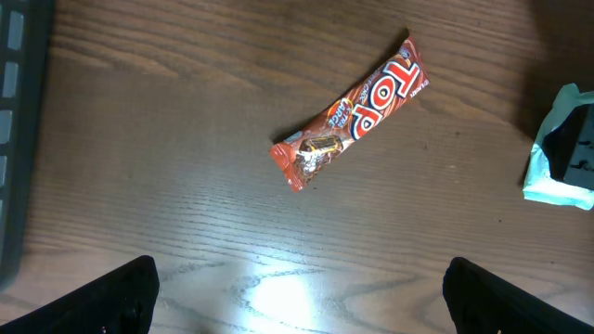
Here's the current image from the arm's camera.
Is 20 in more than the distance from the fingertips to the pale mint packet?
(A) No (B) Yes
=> B
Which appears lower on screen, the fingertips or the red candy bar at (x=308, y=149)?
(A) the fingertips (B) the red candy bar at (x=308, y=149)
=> A
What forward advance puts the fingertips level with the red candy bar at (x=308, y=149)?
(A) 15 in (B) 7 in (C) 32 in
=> B
